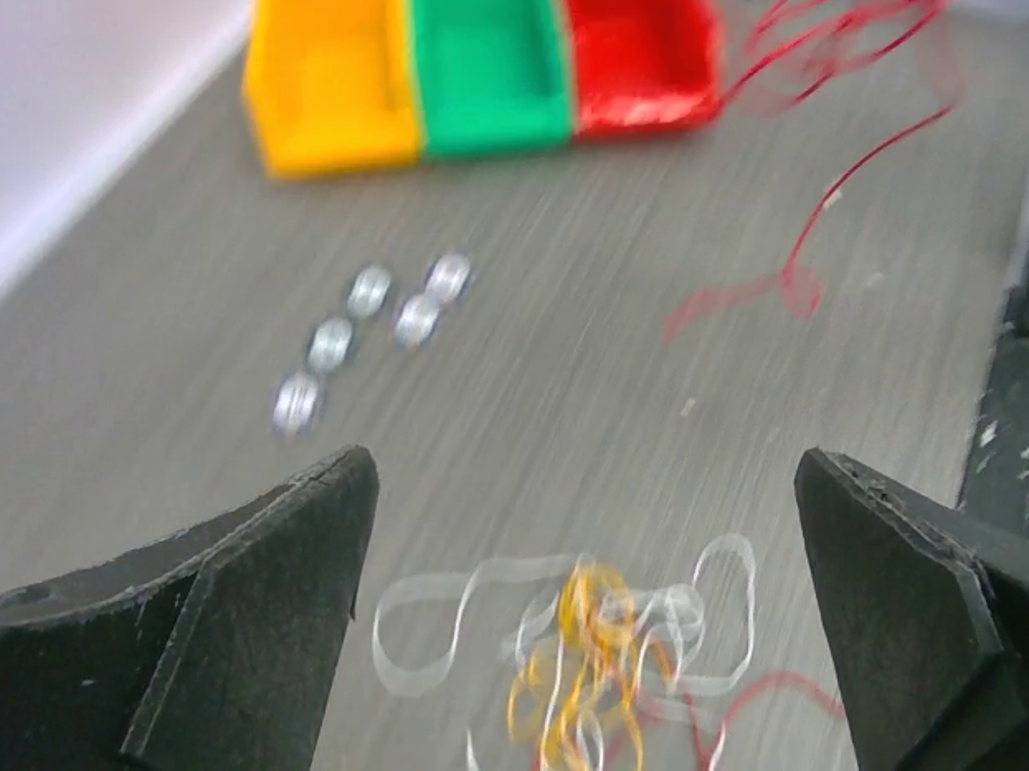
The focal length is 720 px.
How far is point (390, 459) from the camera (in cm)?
48.3
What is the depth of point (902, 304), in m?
0.547
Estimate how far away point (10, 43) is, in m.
0.513
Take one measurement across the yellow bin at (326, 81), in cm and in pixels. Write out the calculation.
Real size ≈ 12.4 cm
Edge pixels: (243, 82), (410, 64)
Size in the image = √((410 - 243)² + (82 - 64)²) = 168 px
